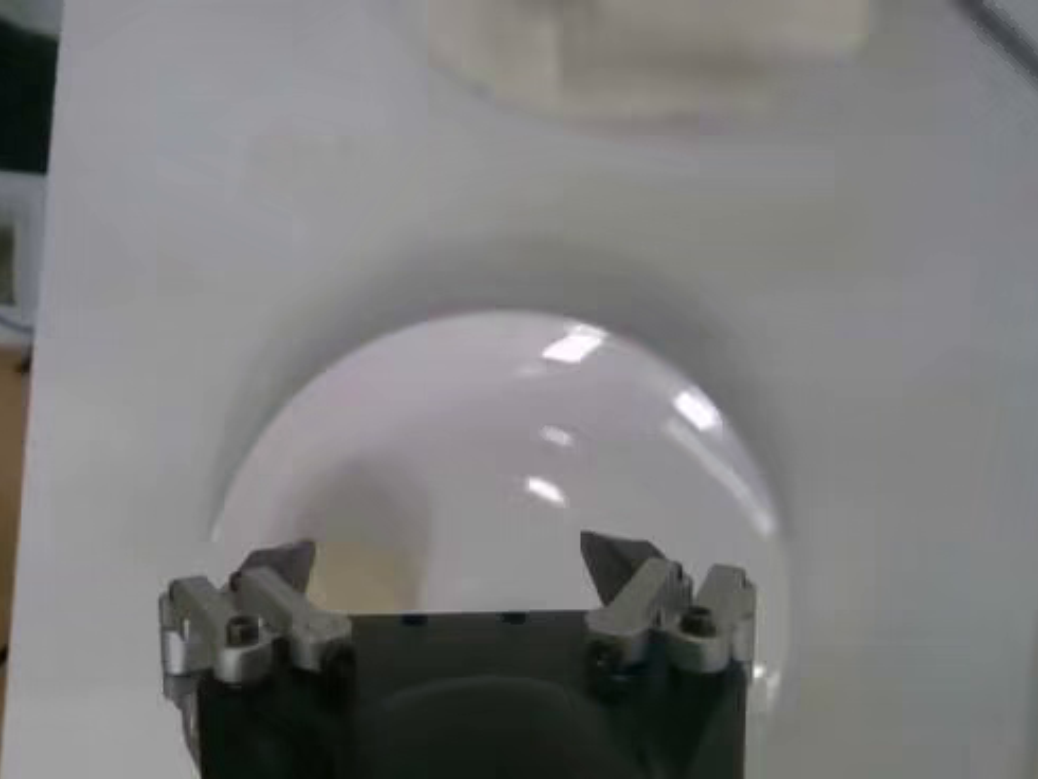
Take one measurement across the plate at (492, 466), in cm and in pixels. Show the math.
Real size ≈ 28.4 cm
Edges: (262, 432), (776, 517)
Size in pixels = √((776 - 262)² + (517 - 432)²) = 521 px
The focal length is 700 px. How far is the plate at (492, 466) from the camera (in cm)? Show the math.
Distance from the camera = focal length × real size / size in pixels = 700 × 28.4 / 521 = 38.2 cm
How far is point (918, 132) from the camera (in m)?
0.407
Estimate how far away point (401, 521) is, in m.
0.389
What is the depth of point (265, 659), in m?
0.152
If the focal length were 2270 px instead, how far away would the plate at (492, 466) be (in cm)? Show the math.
Distance from the camera = focal length × real size / size in pixels = 2270 × 28.4 / 521 = 123.7 cm
